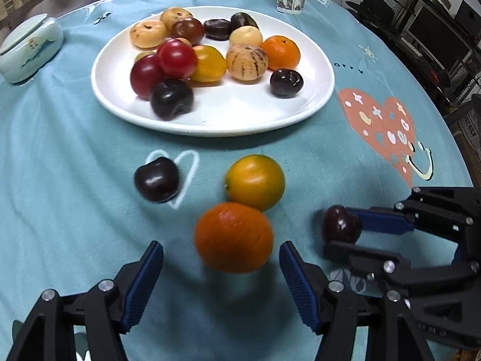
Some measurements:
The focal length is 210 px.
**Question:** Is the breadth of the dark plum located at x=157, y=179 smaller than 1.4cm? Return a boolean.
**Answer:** False

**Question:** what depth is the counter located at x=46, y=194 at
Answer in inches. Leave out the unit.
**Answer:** 5.6

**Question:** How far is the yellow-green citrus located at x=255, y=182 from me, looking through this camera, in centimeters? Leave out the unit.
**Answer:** 12.6

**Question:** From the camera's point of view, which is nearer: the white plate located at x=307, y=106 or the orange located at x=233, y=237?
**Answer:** orange

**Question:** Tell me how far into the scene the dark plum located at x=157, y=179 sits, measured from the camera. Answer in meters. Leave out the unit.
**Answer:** 0.136

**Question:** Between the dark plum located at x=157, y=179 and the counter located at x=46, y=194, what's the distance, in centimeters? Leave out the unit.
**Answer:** 11.2

